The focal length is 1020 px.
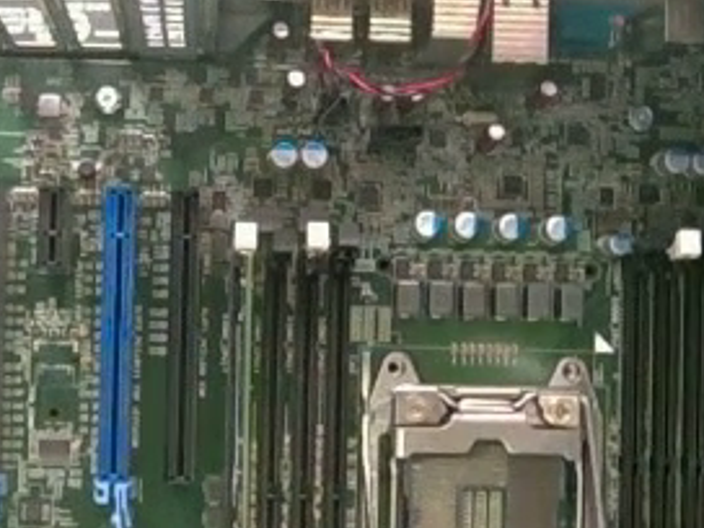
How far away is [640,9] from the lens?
13.21 inches

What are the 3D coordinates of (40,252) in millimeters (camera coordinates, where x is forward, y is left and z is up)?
(306, 96, 4)

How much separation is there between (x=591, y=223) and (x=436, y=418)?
0.264ft

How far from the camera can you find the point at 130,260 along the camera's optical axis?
1.017 feet

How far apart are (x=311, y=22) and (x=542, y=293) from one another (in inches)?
4.42

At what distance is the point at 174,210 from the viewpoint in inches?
12.36

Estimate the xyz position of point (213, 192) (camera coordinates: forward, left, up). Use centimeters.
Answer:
(32.3, 4.4, 2.2)

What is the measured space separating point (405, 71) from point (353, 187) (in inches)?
1.61

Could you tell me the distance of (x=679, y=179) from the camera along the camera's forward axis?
1.135 ft

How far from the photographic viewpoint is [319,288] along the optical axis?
1.057 ft

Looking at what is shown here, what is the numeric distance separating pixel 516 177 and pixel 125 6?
0.136 m

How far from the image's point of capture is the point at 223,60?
328mm

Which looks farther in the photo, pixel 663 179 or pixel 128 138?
pixel 663 179

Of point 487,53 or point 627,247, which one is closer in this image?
point 487,53

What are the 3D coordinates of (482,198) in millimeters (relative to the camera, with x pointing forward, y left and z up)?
(336, -41, 21)

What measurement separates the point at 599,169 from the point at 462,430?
0.315ft

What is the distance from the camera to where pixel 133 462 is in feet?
1.019

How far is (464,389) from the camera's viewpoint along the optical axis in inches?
12.80

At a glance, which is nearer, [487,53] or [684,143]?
[487,53]

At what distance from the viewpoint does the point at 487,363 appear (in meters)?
0.331

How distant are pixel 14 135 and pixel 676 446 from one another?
233mm
